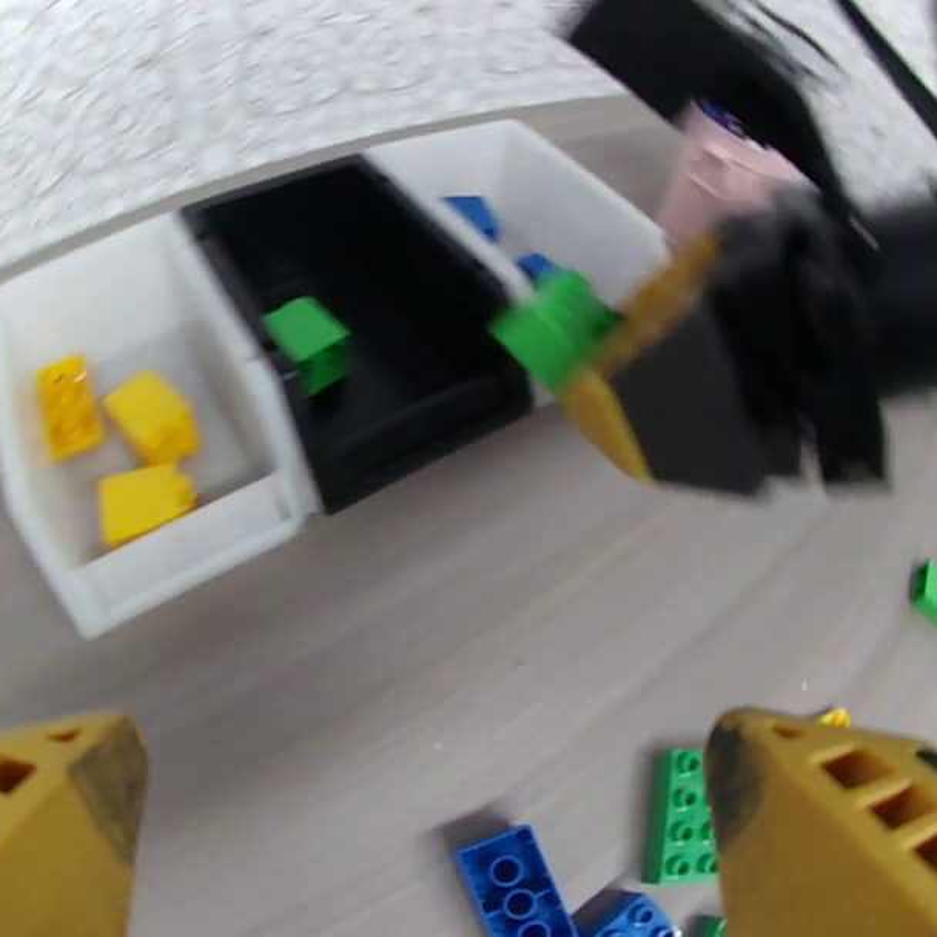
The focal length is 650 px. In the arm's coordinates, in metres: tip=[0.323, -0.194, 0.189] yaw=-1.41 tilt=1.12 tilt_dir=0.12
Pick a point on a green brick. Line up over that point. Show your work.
Green brick: pixel (680, 857)
Going straight down, the gripper lands at: (377, 821)
Gap right in the picture ≈ 0.124 m
Gap up in the picture ≈ -0.028 m
Picture right, in the arm's axes = (cos(yaw), sin(yaw)) = (cos(-1.41), sin(-1.41)) = (0.160, -0.987)
Picture up, in the arm's axes = (-sin(yaw), cos(yaw)) = (0.987, 0.160)
Move = gap right * picture right + gap up * picture up = 0.124 * (0.160, -0.987) + (-0.028) * (0.987, 0.160) = (-0.008, -0.127) m
Target = tip + move = (0.323, -0.194) + (-0.008, -0.127) = (0.315, -0.321) m
Distance to move = sqrt((-0.008)^2 + (-0.127)^2) = 0.127 m
Lined up before the move (within 0.02 m)? 0.127 >= 0.02, so no
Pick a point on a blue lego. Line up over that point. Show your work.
Blue lego: pixel (504, 869)
Going straight down, the gripper lands at: (377, 821)
Gap right in the picture ≈ 0.050 m
Gap up in the picture ≈ -0.023 m
Picture right, in the arm's axes = (cos(yaw), sin(yaw)) = (cos(-1.41), sin(-1.41)) = (0.160, -0.987)
Picture up, in the arm's axes = (-sin(yaw), cos(yaw)) = (0.987, 0.160)
Move = gap right * picture right + gap up * picture up = 0.050 * (0.160, -0.987) + (-0.023) * (0.987, 0.160) = (-0.015, -0.053) m
Target = tip + move = (0.323, -0.194) + (-0.015, -0.053) = (0.308, -0.247) m
Distance to move = sqrt((-0.015)^2 + (-0.053)^2) = 0.055 m
Lined up before the move (within 0.02 m)? 0.055 >= 0.02, so no
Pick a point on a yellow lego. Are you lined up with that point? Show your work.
Yellow lego: pixel (148, 412)
Going straight down, the gripper lands at: (377, 821)
Gap right in the picture ≈ -0.118 m
Gap up in the picture ≈ 0.175 m
Picture right, in the arm's axes = (cos(yaw), sin(yaw)) = (cos(-1.41), sin(-1.41)) = (0.160, -0.987)
Picture up, in the arm's axes = (-sin(yaw), cos(yaw)) = (0.987, 0.160)
Move = gap right * picture right + gap up * picture up = -0.118 * (0.160, -0.987) + 0.175 * (0.987, 0.160) = (0.154, 0.144) m
Target = tip + move = (0.323, -0.194) + (0.154, 0.144) = (0.477, -0.050) m
Distance to move = sqrt(0.154^2 + 0.144^2) = 0.211 m
Lined up (within 0.02 m)? 0.211 >= 0.02, so no
